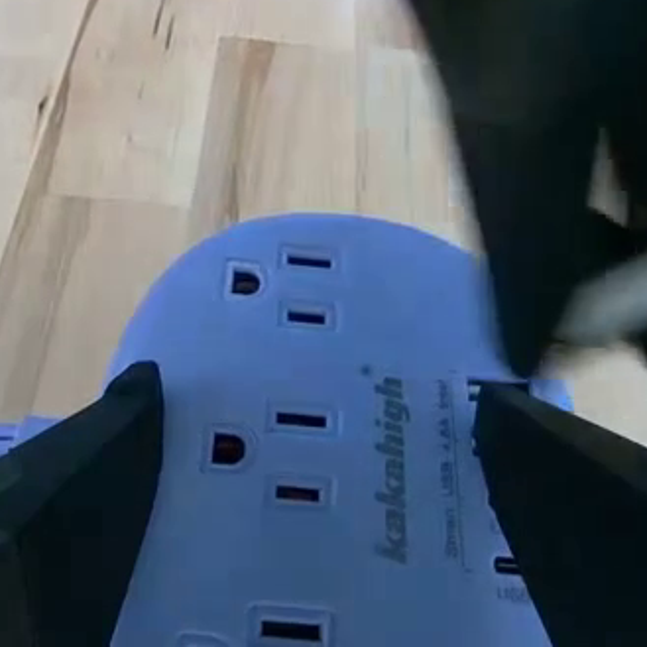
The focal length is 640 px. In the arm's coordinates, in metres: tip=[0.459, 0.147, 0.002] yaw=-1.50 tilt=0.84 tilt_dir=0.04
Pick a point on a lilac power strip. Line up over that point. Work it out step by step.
Lilac power strip: at (307, 429)
Where the gripper would land: (323, 411)
Offset right in the picture: about -0.002 m
Offset up in the picture: about -0.004 m
Picture right, in the arm's axes = (cos(yaw), sin(yaw)) = (cos(-1.50), sin(-1.50)) = (0.071, -0.997)
Picture up, in the arm's axes = (-sin(yaw), cos(yaw)) = (0.997, 0.071)
Move = offset right * picture right + offset up * picture up = -0.002 * (0.071, -0.997) + (-0.004) * (0.997, 0.071) = (-0.004, 0.002) m
New position = tip + move = (0.459, 0.147) + (-0.004, 0.002) = (0.455, 0.149) m
Length of the move = sqrt((-0.004)^2 + 0.002^2) = 0.004 m
Lined up before moving (within 0.02 m)? 0.004 < 0.02, so yes
